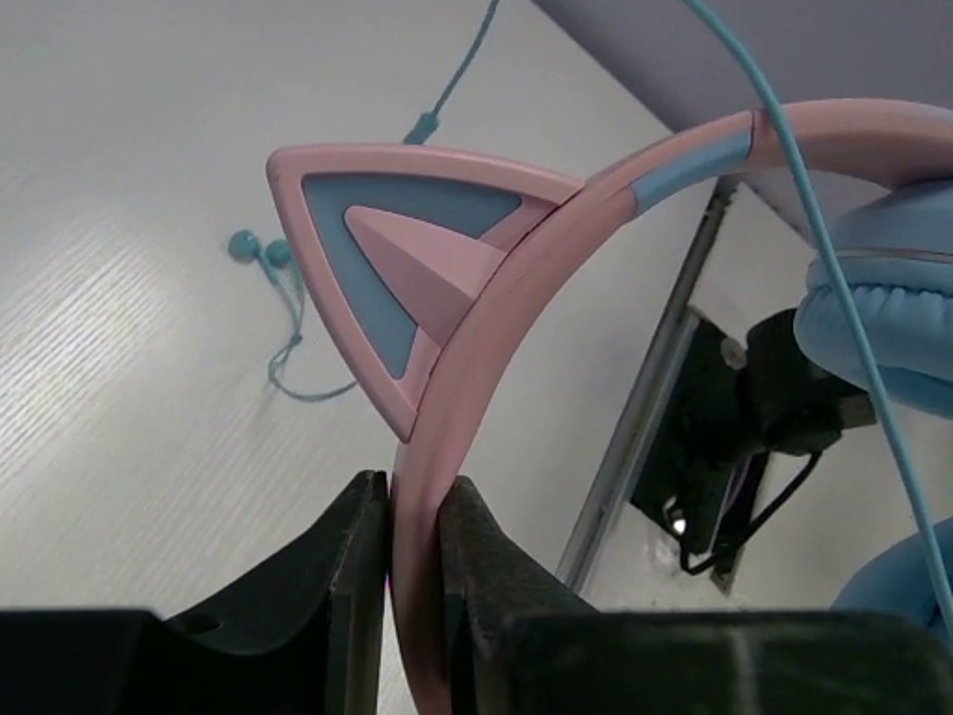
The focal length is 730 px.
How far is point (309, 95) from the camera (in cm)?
50.1
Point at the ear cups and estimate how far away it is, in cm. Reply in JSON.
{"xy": [939, 324], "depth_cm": 12.7}
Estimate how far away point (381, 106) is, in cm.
52.9
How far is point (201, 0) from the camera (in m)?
0.485
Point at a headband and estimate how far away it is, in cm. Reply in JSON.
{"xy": [493, 307], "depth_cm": 12.4}
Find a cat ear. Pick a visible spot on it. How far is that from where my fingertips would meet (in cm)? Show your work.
Where the fingertips would meet: at (413, 487), depth ≈ 14.9 cm
Cat ear: at (400, 249), depth ≈ 12.4 cm
Forward = object depth - fingertip depth = 12.4 - 14.9 = -2.5 cm
Right of the fingertips ≈ -0.1 cm
Down from the fingertips ≈ -4.3 cm
Distance = √(forward² + right² + down²) = √((-2.5)² + (-0.1)² + (-4.3)²) = 5.0 cm
